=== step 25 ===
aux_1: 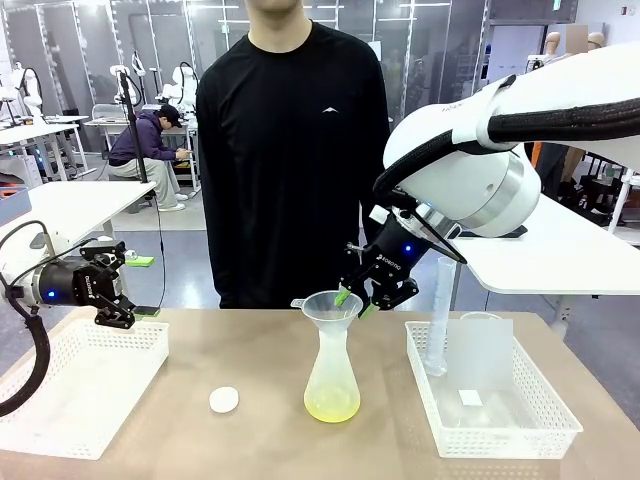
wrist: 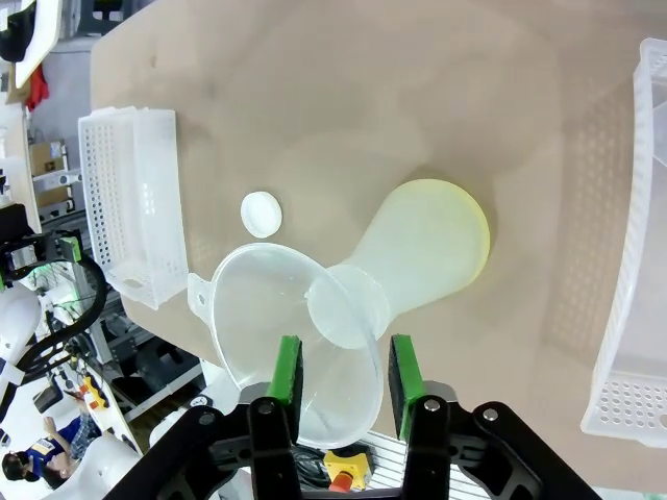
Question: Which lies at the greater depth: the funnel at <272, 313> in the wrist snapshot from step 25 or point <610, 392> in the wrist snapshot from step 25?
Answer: point <610, 392> in the wrist snapshot from step 25

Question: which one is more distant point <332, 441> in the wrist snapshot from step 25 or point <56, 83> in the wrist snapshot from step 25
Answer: point <56, 83> in the wrist snapshot from step 25

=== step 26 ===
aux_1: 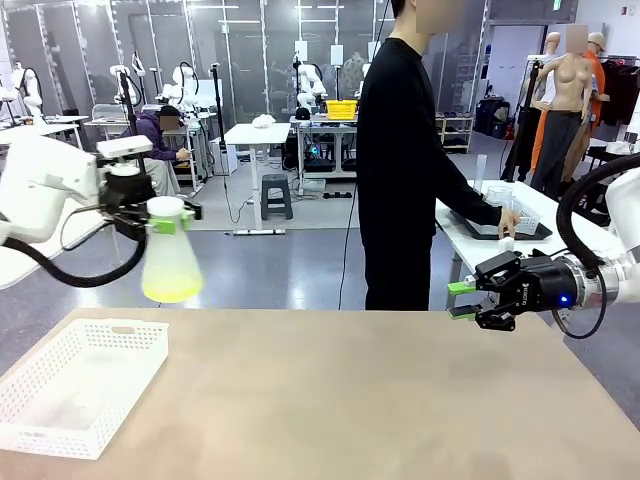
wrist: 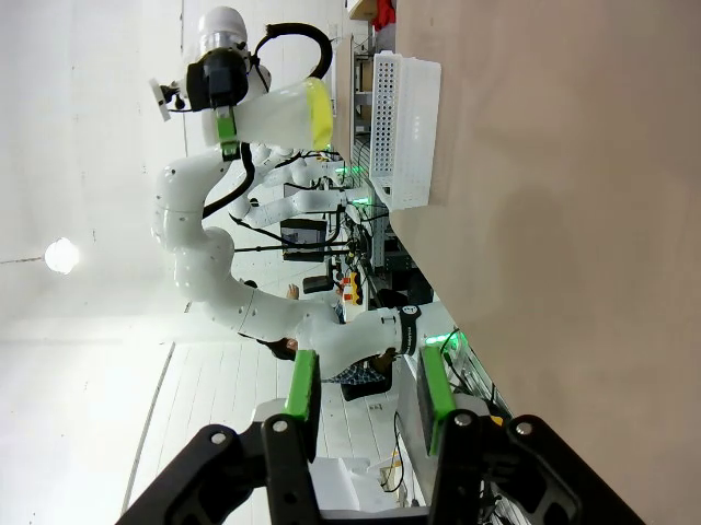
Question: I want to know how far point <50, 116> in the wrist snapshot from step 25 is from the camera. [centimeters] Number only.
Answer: 264.3

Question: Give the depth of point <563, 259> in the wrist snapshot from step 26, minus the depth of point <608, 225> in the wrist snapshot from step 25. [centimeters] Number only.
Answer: 10.9

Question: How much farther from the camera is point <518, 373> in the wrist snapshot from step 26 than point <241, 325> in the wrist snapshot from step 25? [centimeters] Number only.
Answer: 27.1

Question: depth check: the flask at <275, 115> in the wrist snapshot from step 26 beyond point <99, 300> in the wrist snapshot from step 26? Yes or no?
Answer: No.

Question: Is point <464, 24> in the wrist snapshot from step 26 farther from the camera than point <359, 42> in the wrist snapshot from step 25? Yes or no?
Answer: Yes.

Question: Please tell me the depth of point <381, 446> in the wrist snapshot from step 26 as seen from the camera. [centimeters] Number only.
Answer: 262.5

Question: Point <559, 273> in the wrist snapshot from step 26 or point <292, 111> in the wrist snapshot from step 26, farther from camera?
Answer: point <292, 111> in the wrist snapshot from step 26

